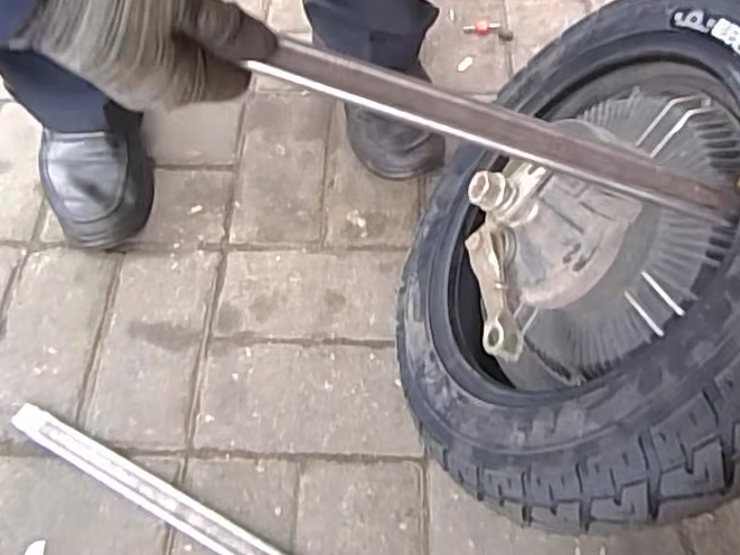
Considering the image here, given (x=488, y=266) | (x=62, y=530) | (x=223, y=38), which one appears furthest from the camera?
(x=62, y=530)

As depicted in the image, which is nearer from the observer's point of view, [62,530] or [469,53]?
[62,530]

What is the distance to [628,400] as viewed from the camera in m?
0.367

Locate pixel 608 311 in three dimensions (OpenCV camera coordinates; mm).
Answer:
(155, 20, 466)

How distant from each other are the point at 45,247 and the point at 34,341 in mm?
105

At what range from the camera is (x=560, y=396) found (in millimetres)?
411

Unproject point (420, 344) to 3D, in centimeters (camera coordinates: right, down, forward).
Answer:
(3.8, 4.9, 54.9)

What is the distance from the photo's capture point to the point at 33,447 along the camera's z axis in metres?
0.612

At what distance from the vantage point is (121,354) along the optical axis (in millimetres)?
645

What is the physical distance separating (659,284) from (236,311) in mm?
381

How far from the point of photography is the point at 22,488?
1.955ft

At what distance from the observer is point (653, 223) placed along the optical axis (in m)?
0.443

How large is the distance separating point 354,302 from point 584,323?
24.1 centimetres

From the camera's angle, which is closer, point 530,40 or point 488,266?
point 488,266

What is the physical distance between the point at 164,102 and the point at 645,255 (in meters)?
0.304

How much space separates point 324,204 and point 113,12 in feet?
1.429

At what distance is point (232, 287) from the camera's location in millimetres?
677

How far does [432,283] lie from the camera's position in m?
0.580

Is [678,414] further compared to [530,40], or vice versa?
[530,40]

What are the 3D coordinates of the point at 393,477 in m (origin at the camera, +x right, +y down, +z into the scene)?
(0.018, 0.159, 0.588)

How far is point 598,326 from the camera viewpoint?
473 millimetres

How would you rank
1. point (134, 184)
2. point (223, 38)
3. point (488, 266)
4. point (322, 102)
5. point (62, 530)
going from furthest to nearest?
point (322, 102)
point (134, 184)
point (62, 530)
point (488, 266)
point (223, 38)

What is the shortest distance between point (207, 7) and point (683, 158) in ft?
0.995
